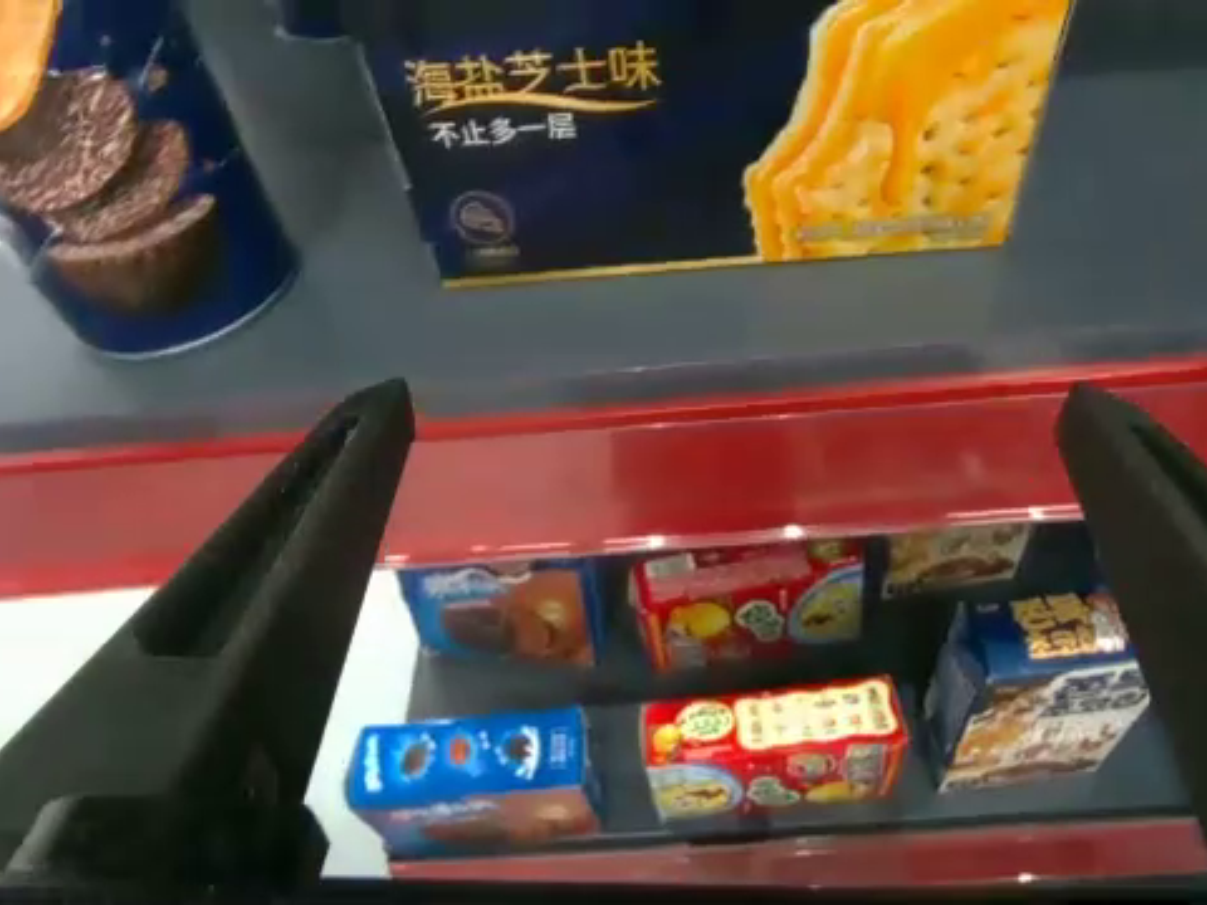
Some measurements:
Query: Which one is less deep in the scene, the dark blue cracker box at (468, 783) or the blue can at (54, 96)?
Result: the blue can
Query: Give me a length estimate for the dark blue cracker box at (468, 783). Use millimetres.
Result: roughly 130 millimetres
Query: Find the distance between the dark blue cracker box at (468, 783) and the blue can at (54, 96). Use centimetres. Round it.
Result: roughly 36 centimetres
